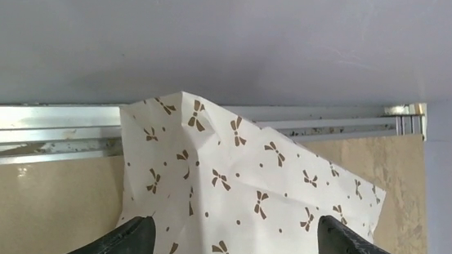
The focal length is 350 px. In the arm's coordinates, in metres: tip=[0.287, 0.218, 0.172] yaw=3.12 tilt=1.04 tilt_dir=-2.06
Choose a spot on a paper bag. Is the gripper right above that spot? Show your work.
Paper bag: at (234, 189)
Spot straight below the gripper: (202, 216)
Error right in the image ~ 0.025 m
Error up in the image ~ 0.013 m
Image right, in the arm's axes = (cos(yaw), sin(yaw)) = (cos(3.12), sin(3.12)) = (-1.000, 0.022)
Image up, in the arm's axes = (-sin(yaw), cos(yaw)) = (-0.022, -1.000)
Move = error right * image right + error up * image up = 0.025 * (-1.000, 0.022) + 0.013 * (-0.022, -1.000) = (-0.025, -0.012) m
New position = tip + move = (0.287, 0.218) + (-0.025, -0.012) = (0.262, 0.206) m
Length of the move = sqrt((-0.025)**2 + (-0.012)**2) = 0.028 m
Lined up (within 0.02 m)? 0.028 >= 0.02, so no
